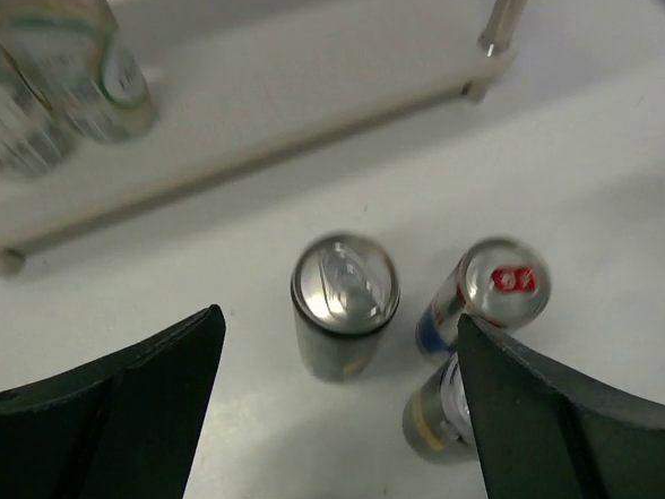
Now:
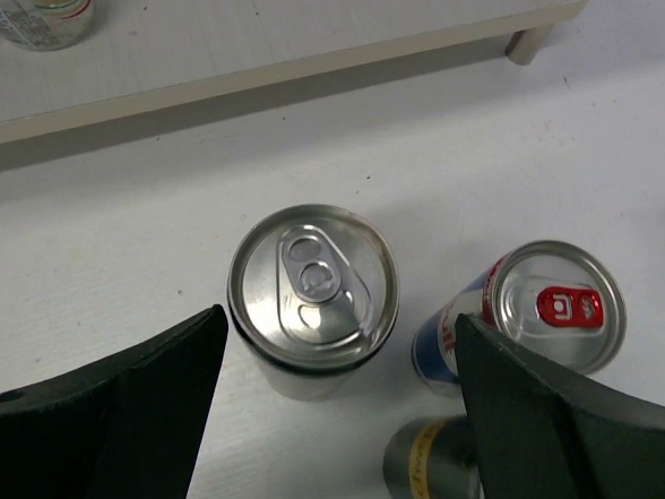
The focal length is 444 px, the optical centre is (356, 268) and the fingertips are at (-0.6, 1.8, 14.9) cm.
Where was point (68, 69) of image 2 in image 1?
[137, 156]
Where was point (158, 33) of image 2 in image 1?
[198, 121]
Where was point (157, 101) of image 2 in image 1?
[202, 171]
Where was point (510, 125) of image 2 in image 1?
[472, 151]
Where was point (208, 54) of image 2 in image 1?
[236, 132]
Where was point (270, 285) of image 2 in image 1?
[319, 286]
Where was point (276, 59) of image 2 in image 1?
[285, 128]
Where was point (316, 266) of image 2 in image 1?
[345, 272]
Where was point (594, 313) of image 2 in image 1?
[529, 281]
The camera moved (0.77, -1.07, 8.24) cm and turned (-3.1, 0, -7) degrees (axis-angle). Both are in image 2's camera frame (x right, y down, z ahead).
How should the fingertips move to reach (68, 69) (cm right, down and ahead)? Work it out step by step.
In image 1: (137, 156)
Lens distortion: small
Corrected for the turn = (137, 156) rotated by (3.1, 0, 7) degrees = (150, 104)
Parallax in x = 150 − 68 = 82 px
Pixels from centre = 150 − 356 = -206 px
Depth = (focal length × move right − pixels from centre × move ahead) ÷ parallax = (444 × 0.77 − (-206) × 8.24) ÷ 82 = (341.88 − (-1697.44)) ÷ 82 = 2039.32 ÷ 82 = 24.9 cm
Right of the camera ≈ -16.4 cm
Down from the camera ≈ -11.3 cm
From the fingertips = (right, down, depth) − fingertips = (-16.4, -11.3, 24.9) − (-0.6, 1.8, 14.9) = (-15.8, -13.1, 10.0) cm
If I closed now, would that point be between the fingertips? no
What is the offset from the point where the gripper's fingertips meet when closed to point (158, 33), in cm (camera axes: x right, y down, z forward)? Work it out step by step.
In image 1: (198, 121)
Lens distortion: small
Corrected for the turn = (198, 121) rotated by (3.1, 0, 7) degrees = (216, 75)
Parallax in x = 216 − 158 = 58 px
Pixels from centre = 216 − 356 = -140 px
Depth = (focal length × move right − pixels from centre × move ahead) ÷ parallax = (444 × 0.77 − (-140) × 8.24) ÷ 58 = (341.88 − (-1153.6)) ÷ 58 = 1495.48 ÷ 58 = 25.8 cm
Right of the camera ≈ -11.6 cm
Down from the camera ≈ -13.9 cm
From the fingertips = (right, down, depth) − fingertips = (-11.6, -13.9, 25.8) − (-0.6, 1.8, 14.9) = (-11.0, -15.7, 10.9) cm
If I closed now, would that point be between the fingertips? no
